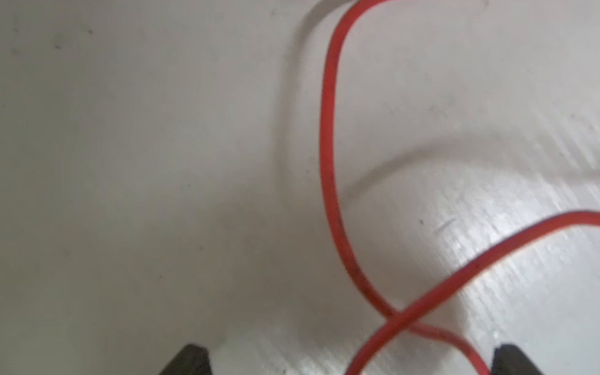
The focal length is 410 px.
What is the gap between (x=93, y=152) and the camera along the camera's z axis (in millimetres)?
107

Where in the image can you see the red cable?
(324, 124)

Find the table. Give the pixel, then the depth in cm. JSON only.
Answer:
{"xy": [19, 87], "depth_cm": 10.5}

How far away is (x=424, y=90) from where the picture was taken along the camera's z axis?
0.320 ft

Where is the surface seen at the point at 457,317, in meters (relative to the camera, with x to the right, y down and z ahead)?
(0.043, 0.032, 0.110)

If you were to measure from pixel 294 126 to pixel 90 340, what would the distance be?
7.3cm

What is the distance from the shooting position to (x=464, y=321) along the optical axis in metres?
0.110

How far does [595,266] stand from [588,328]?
0.016 m

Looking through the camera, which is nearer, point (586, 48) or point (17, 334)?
point (586, 48)

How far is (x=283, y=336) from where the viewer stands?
114 millimetres

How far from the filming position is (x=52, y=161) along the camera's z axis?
4.25 inches

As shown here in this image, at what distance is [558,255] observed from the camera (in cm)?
10.4

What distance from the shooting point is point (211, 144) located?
0.104 metres

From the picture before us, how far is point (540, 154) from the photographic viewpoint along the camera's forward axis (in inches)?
3.88

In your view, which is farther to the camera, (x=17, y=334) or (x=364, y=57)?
(x=17, y=334)

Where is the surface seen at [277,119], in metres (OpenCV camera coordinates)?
(-0.005, -0.016, 0.102)

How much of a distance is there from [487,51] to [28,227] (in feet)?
0.395

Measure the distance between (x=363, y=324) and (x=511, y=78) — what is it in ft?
0.233
